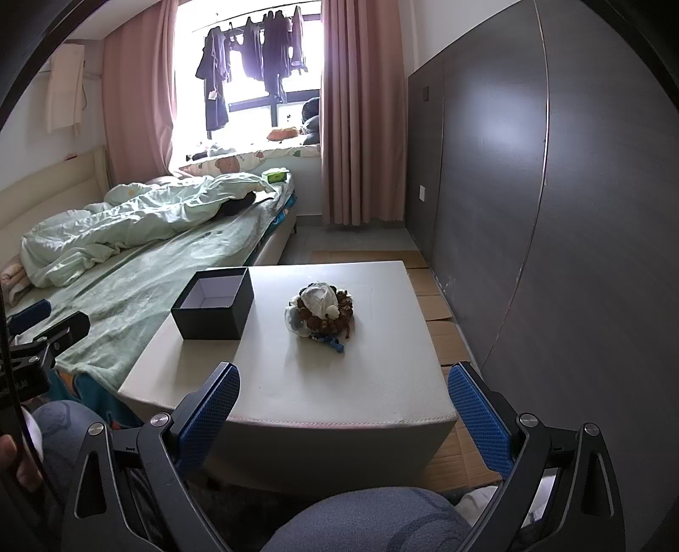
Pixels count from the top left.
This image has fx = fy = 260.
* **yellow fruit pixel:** No yellow fruit in this image.
* **pixel of the dark wardrobe wall:** (x=552, y=212)
* **depth at the spot at pixel (x=177, y=393) (mm):** 267
